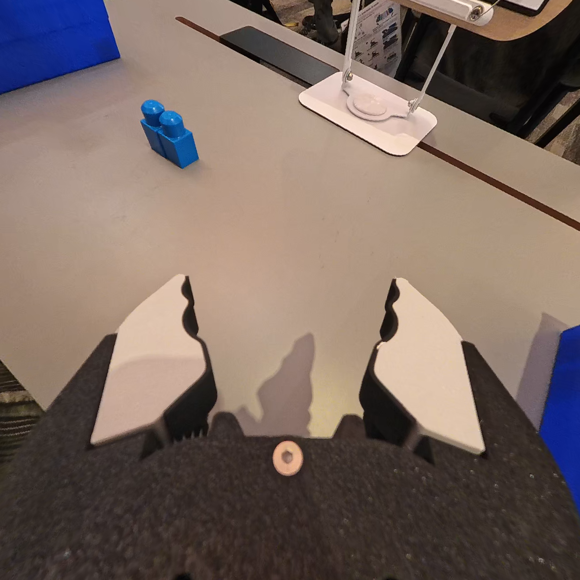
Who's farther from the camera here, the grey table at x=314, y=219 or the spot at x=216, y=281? the grey table at x=314, y=219
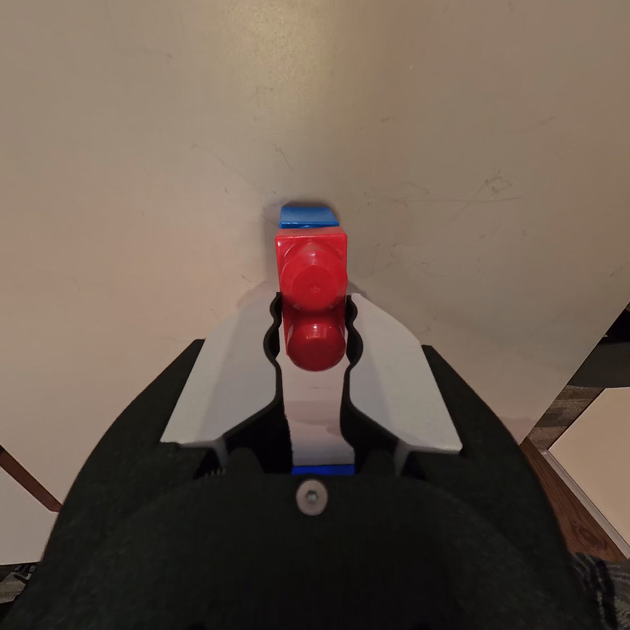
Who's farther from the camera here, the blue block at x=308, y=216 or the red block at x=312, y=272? the blue block
